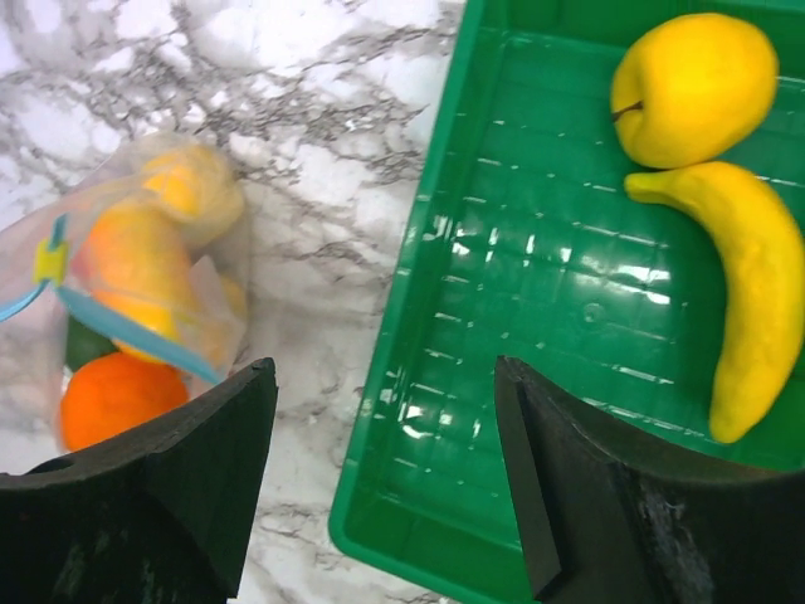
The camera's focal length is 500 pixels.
Would a gripper moving from the orange oblong fruit at (118, 390) to the banana need to go rightward in the frame? Answer: yes
From the camera's angle, does the banana head right if it's pushed away from the orange oblong fruit at (118, 390)? Answer: yes
